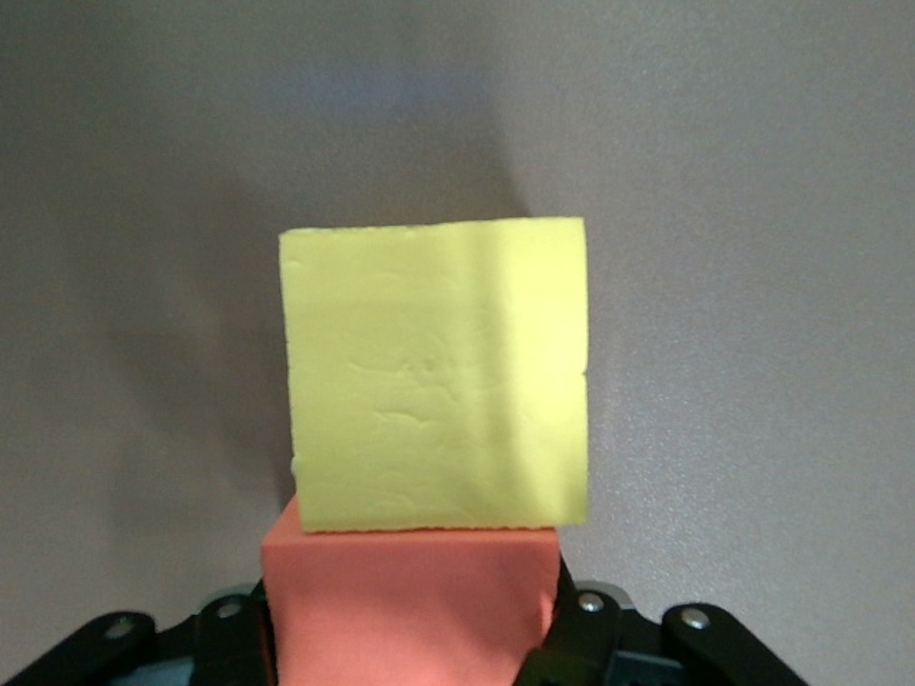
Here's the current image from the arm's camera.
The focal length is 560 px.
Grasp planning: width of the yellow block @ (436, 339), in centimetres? Roughly 6.0 cm.
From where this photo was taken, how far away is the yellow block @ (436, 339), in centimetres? Roughly 11.0 cm.
